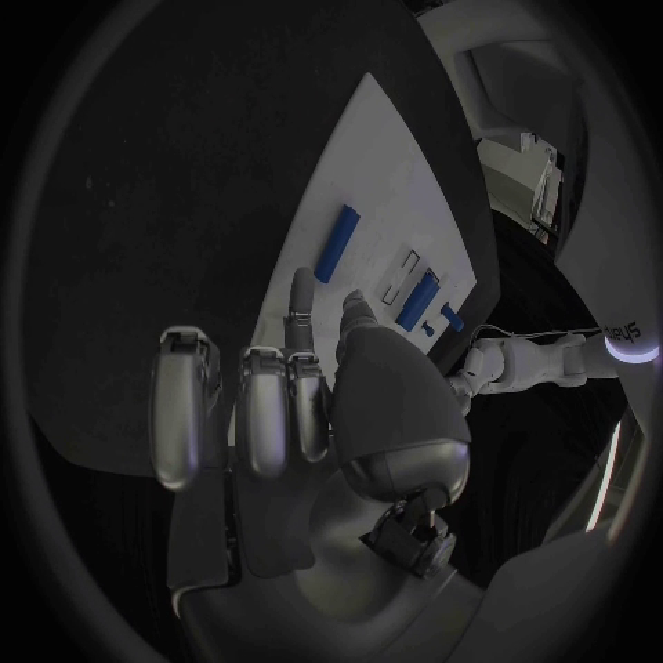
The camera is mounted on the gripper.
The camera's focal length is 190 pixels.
### Estimate the real-world distance between pixel (281, 290) and pixel (242, 191). Answer in a sentence.
From pixel (281, 290) to pixel (242, 191) it is 2.7 inches.

### Q: distance between pixel (489, 254) and pixel (445, 225)? Answer in a sentence.
The direct distance between pixel (489, 254) and pixel (445, 225) works out to 9.3 inches.

### In the actual world, pixel (213, 214) is how far from pixel (474, 319)? Answer in a sentence.
Pixel (474, 319) lies at a distance from pixel (213, 214) of about 25.6 inches.

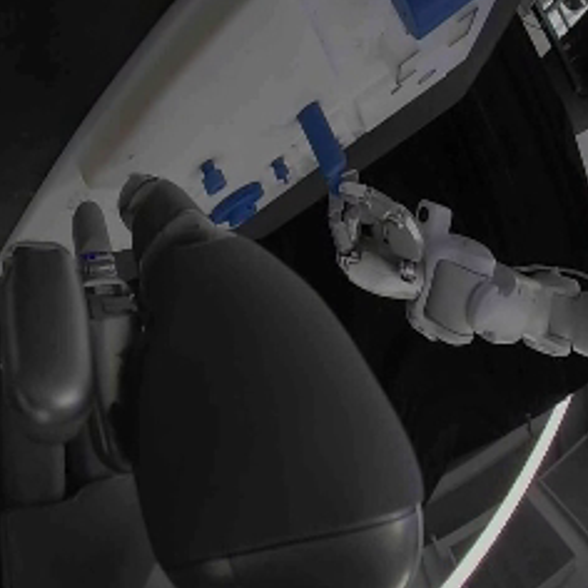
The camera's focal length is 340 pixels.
### Estimate the real-world distance between pixel (437, 148) and pixel (68, 185). Answer in a sentence.
From pixel (437, 148) to pixel (68, 185) it is 66.8 inches.

### Q: distance between pixel (250, 21) and pixel (267, 168)? Answer in a sentence.
The direct distance between pixel (250, 21) and pixel (267, 168) works out to 9.2 inches.

### In the actual world, pixel (242, 158) is how far from pixel (48, 193)? Answer in a sentence.
Pixel (48, 193) lies at a distance from pixel (242, 158) of about 5.0 inches.

